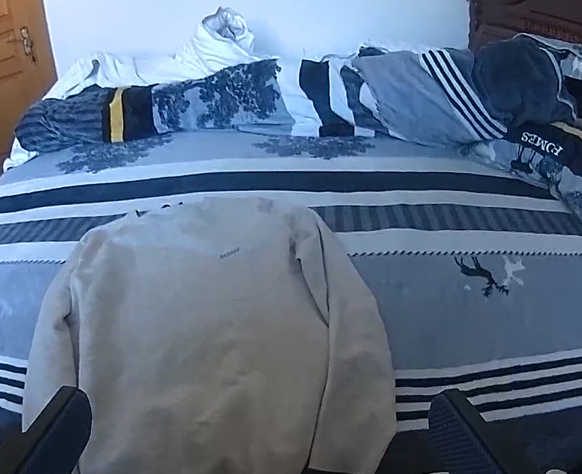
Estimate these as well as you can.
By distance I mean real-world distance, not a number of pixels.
Operator: Find the distance between the point at (238, 19) and the point at (163, 206). No need to be exact.
Robot: 108 cm
Operator: Depth reading at the point at (235, 456)? No need to be exact.
Robot: 39 cm
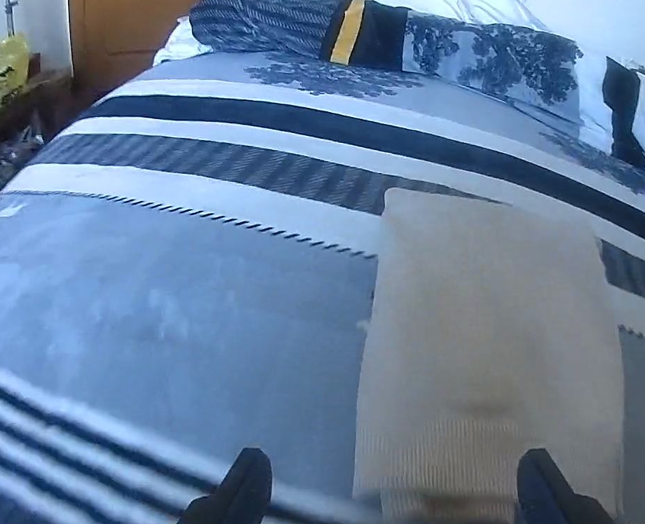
Operator: Find the distance between the point at (331, 19) and the blue-and-white striped bed cover located at (120, 306). No need to be exact.
Robot: 80 cm
Operator: Depth reading at the point at (592, 360)? No need to be exact.
Robot: 29 cm
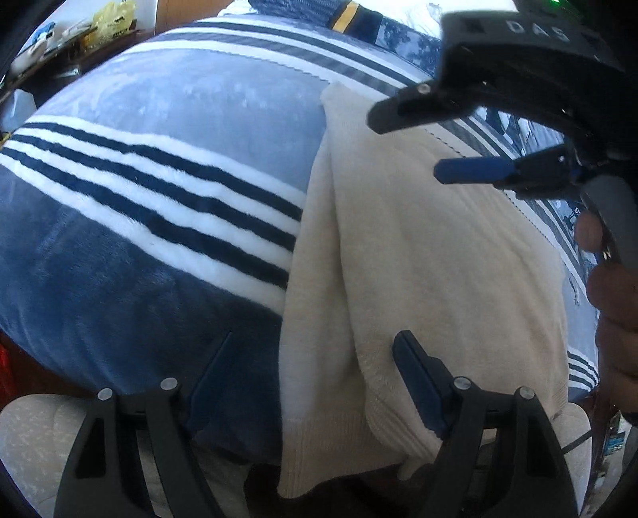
Operator: Find the distance between the cream knitted garment located at (431, 255) and the point at (367, 358). No need to be exact.
Robot: 9 cm
Operator: Depth reading at the cream knitted garment located at (431, 255)? No need to be exact.
Robot: 16 cm
